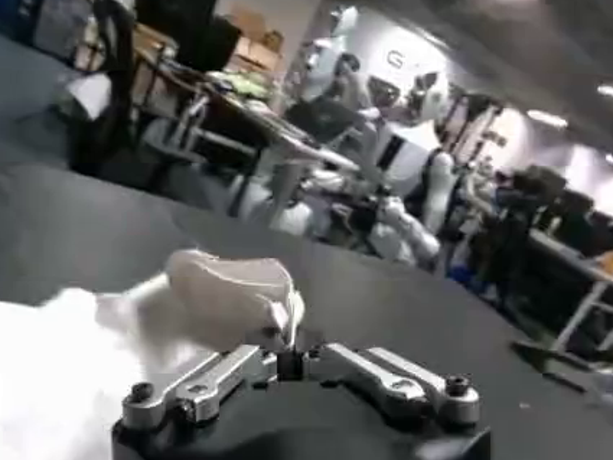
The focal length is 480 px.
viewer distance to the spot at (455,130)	2.8 m.
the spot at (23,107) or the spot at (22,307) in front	The spot at (22,307).
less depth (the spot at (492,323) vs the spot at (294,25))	The spot at (492,323).
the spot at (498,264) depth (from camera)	3.5 m.
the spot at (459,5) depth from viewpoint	5.6 m.
